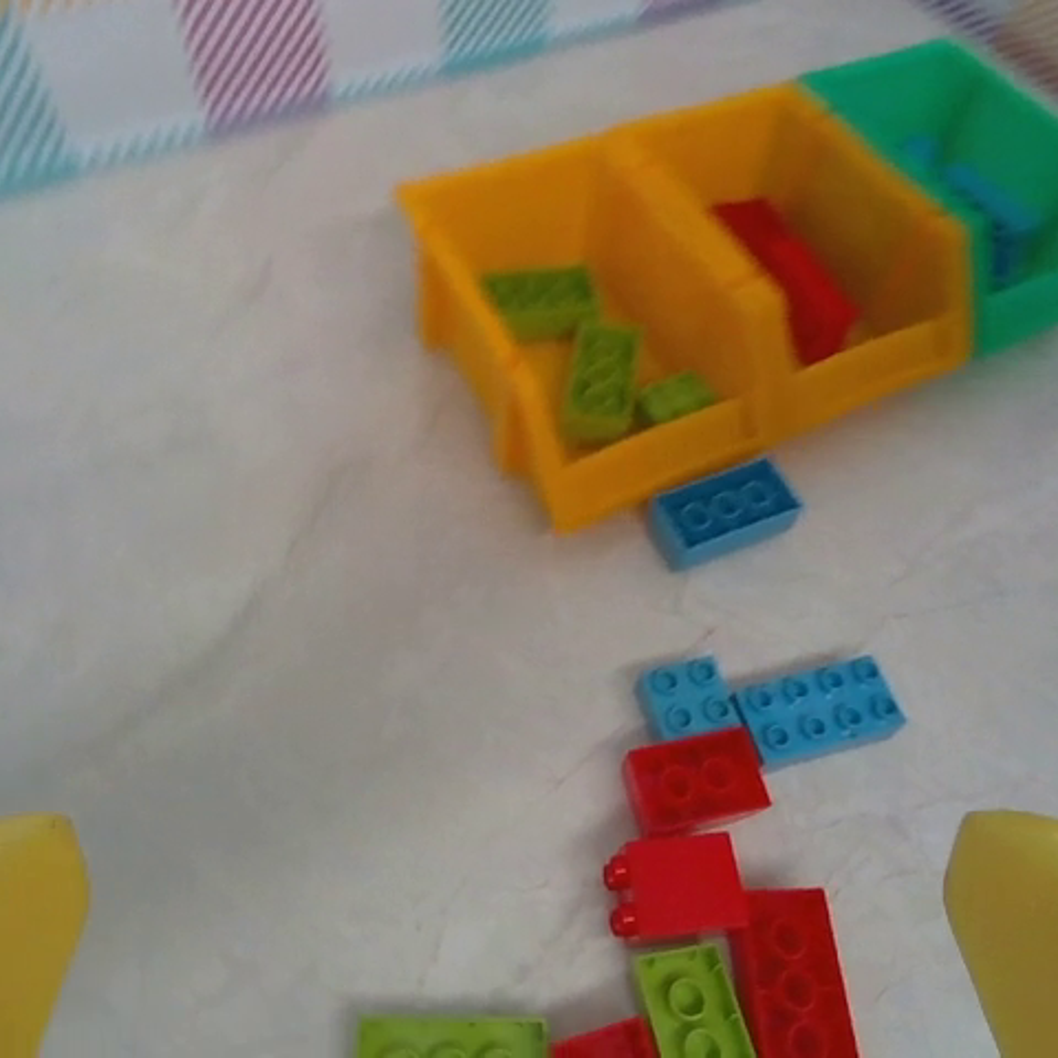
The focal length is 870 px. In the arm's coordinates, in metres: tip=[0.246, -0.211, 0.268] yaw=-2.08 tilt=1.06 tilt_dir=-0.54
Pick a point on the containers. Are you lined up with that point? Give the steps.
Containers: pixel (609, 481)
Spot straight below the gripper: (471, 1040)
Offset right in the picture ≈ 0.055 m
Offset up in the picture ≈ 0.208 m
Picture right, in the arm's axes = (cos(yaw), sin(yaw)) = (cos(-2.08), sin(-2.08)) = (-0.487, -0.873)
Picture up, in the arm's axes = (-sin(yaw), cos(yaw)) = (0.873, -0.487)
Move = offset right * picture right + offset up * picture up = 0.055 * (-0.487, -0.873) + 0.208 * (0.873, -0.487) = (0.155, -0.149) m
Target = tip + move = (0.246, -0.211) + (0.155, -0.149) = (0.401, -0.360) m
Distance to move = sqrt(0.155^2 + (-0.149)^2) = 0.215 m
Lined up (within 0.02 m)? 0.215 >= 0.02, so no
